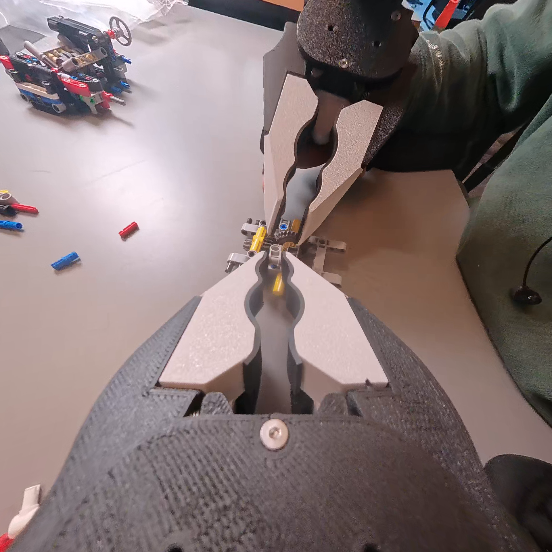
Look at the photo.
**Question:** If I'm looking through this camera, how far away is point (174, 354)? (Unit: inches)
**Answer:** 2.8 inches

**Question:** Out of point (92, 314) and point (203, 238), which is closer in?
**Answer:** point (92, 314)

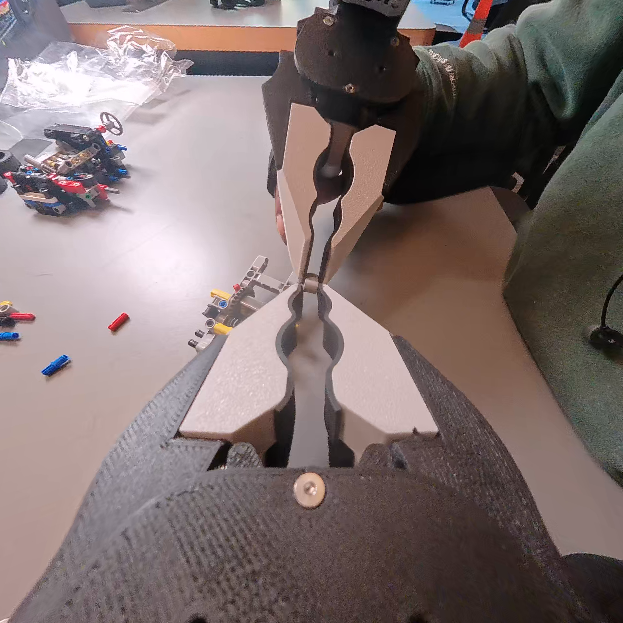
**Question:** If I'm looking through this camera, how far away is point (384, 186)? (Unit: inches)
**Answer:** 6.0 inches

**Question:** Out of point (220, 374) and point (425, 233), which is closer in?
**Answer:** point (220, 374)

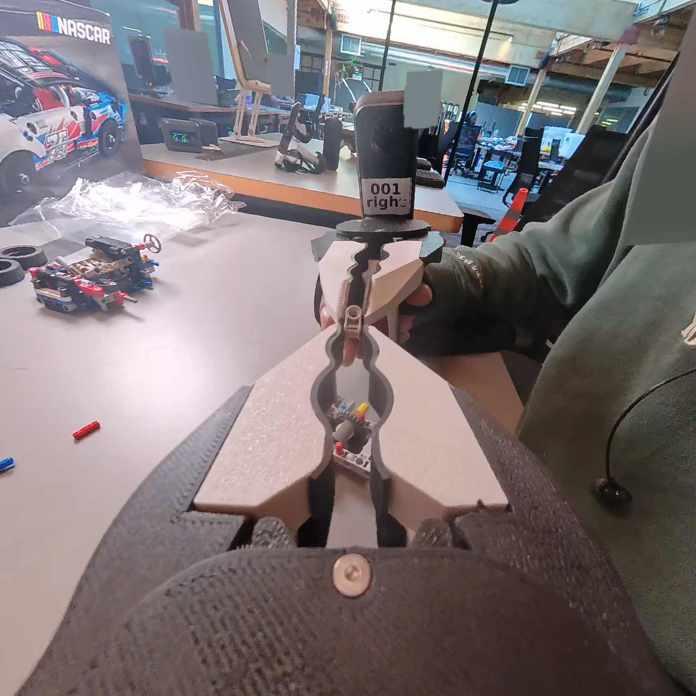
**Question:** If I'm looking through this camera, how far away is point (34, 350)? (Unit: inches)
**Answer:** 11.1 inches

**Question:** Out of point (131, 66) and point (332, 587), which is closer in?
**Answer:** point (332, 587)

